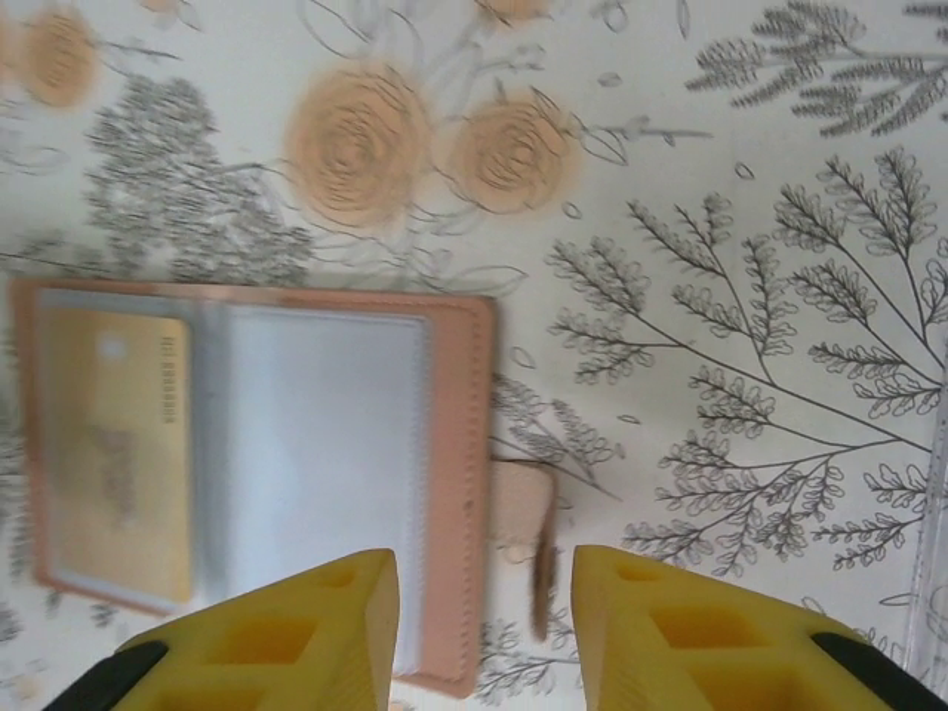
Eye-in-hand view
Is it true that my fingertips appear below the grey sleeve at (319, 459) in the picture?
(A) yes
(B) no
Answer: (A) yes
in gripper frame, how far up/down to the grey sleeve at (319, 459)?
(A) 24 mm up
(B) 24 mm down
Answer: (B) 24 mm down
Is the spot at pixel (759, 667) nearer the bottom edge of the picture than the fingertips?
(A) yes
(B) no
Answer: (A) yes
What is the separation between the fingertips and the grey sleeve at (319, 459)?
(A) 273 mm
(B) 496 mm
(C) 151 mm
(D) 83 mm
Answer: (D) 83 mm
